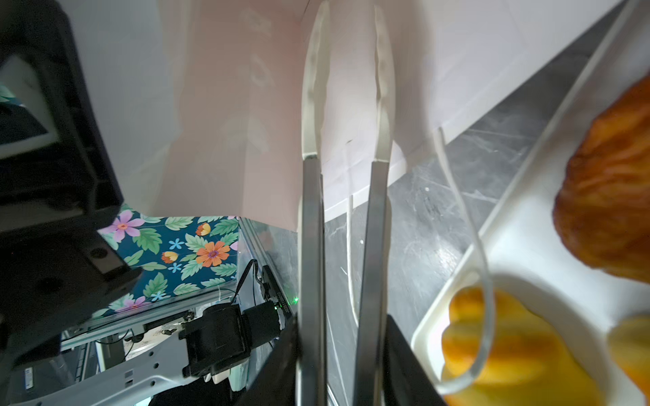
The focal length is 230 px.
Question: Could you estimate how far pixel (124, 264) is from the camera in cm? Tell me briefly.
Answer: The range from the camera to pixel (124, 264) is 11.1cm.

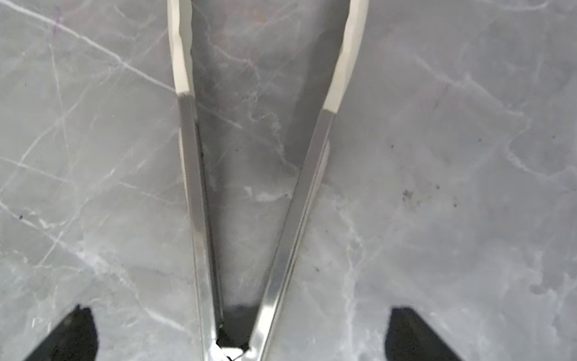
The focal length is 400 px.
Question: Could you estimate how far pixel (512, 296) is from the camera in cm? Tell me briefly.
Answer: The range from the camera to pixel (512, 296) is 21.4cm.

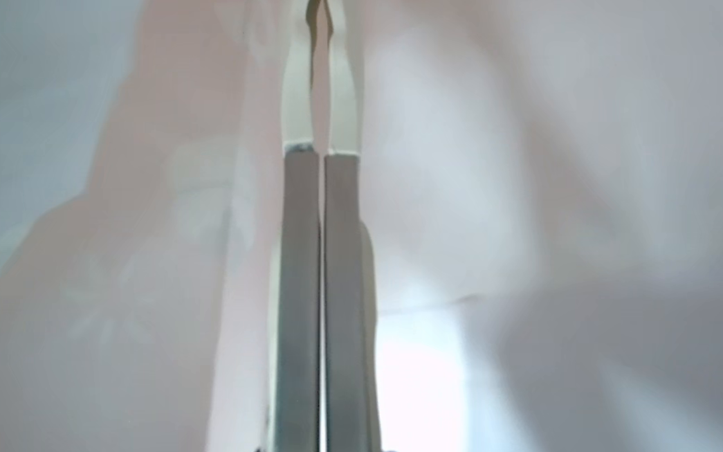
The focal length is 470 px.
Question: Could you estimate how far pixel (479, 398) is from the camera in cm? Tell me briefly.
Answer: The range from the camera to pixel (479, 398) is 18.7cm.

